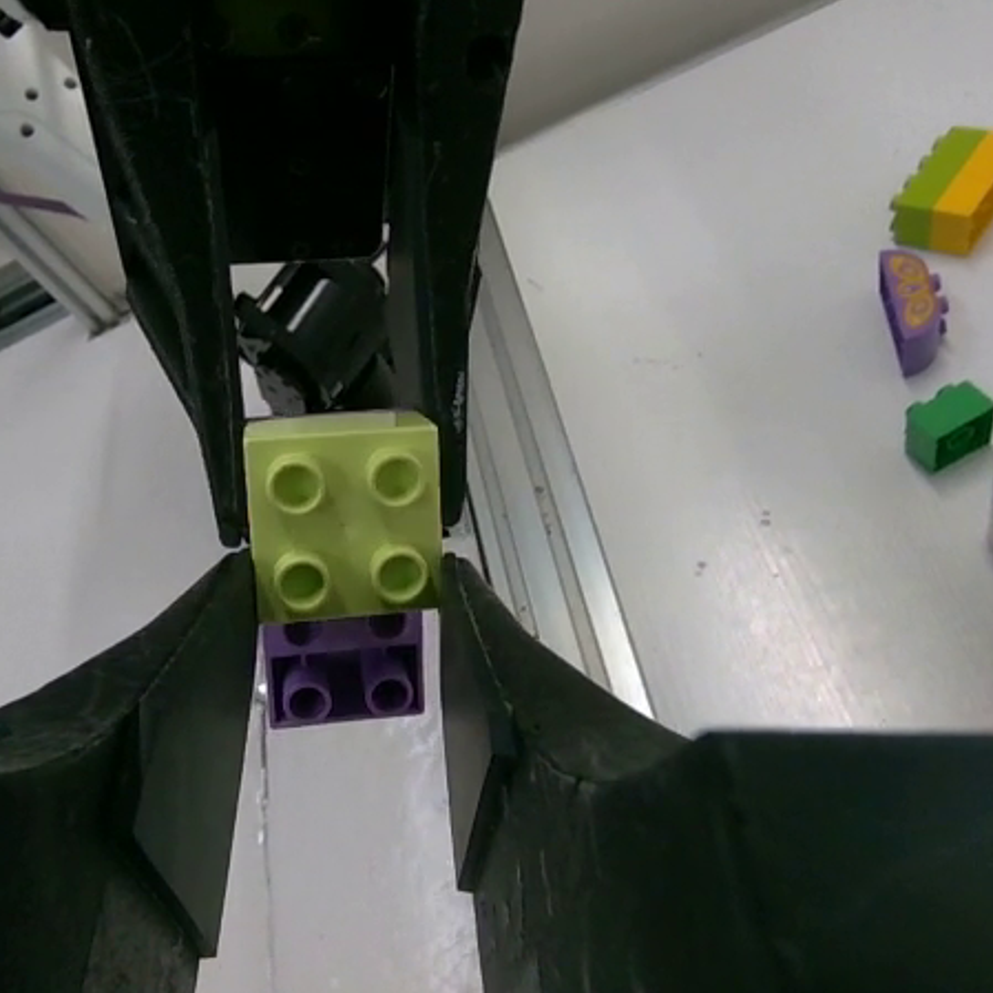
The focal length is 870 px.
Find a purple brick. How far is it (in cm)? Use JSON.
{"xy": [916, 310], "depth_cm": 43.5}
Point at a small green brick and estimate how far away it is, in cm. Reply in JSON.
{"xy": [945, 427], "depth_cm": 39.7}
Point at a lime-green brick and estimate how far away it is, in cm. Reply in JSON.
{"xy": [346, 494], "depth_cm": 14.1}
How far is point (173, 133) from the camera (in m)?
0.14
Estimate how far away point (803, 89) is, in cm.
59.7
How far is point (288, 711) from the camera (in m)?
0.17
